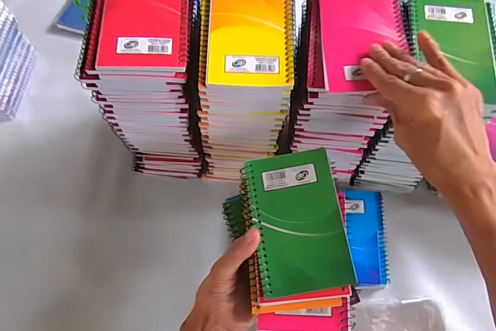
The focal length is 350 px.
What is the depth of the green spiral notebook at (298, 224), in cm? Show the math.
Edges: (279, 155), (307, 293)
Real size: about 13.0 cm
Size in the image = sqrt((307 - 279)^2 + (293 - 155)^2) = 141 px
Distance from the camera = focal length * real size / size in the image = 350 * 13.0 / 141 = 32.3 cm
